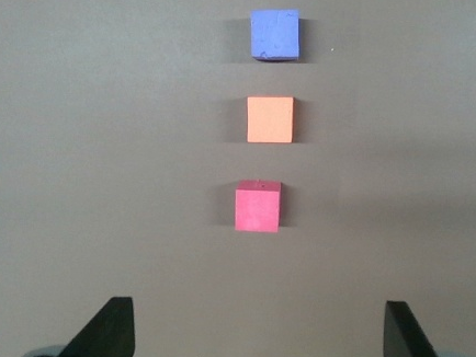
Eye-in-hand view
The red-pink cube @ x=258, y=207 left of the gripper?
yes

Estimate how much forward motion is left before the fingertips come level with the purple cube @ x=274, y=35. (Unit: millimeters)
403 mm

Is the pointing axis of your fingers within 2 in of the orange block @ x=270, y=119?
no

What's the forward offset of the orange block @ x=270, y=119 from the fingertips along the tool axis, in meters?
0.411 m

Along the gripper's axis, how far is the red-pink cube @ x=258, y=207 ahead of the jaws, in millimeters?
425 mm

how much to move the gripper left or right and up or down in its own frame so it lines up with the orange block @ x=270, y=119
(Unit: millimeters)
12 mm left, 86 mm up

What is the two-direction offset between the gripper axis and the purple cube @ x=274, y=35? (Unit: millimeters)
6 mm left, 195 mm up

